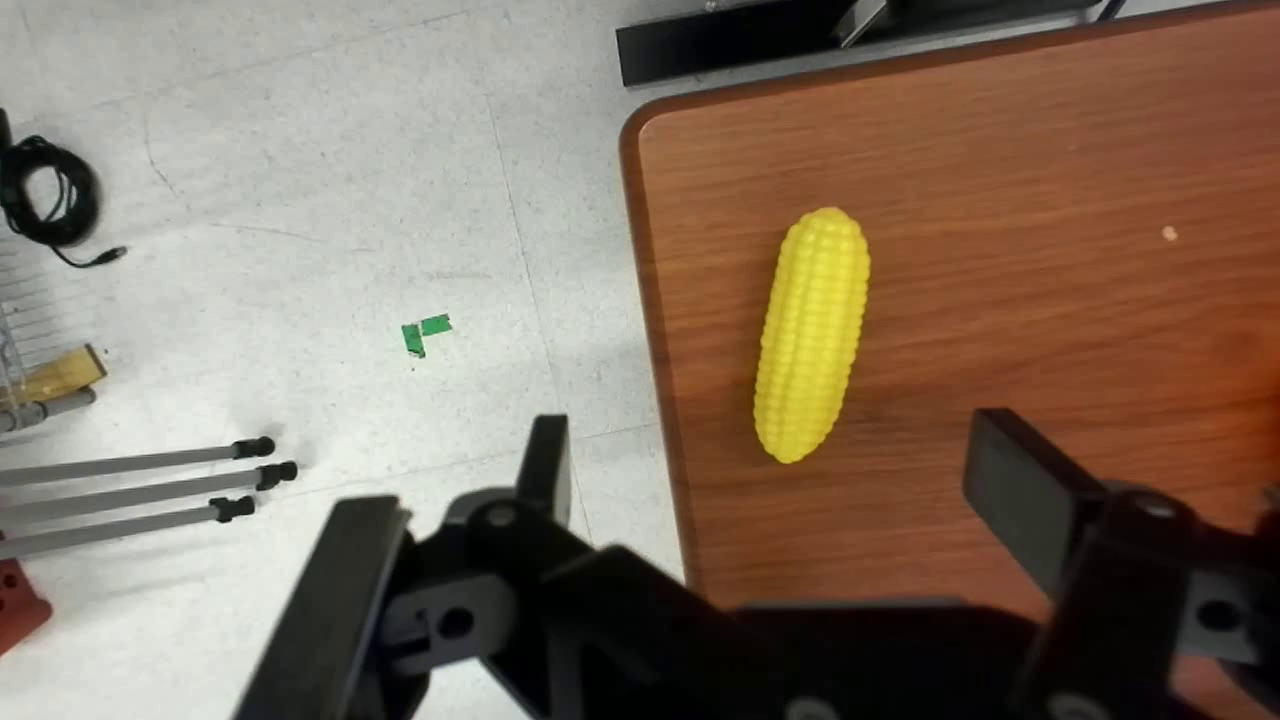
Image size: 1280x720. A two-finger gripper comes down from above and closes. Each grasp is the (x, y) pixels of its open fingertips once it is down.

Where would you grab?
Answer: [[731, 327], [872, 346]]

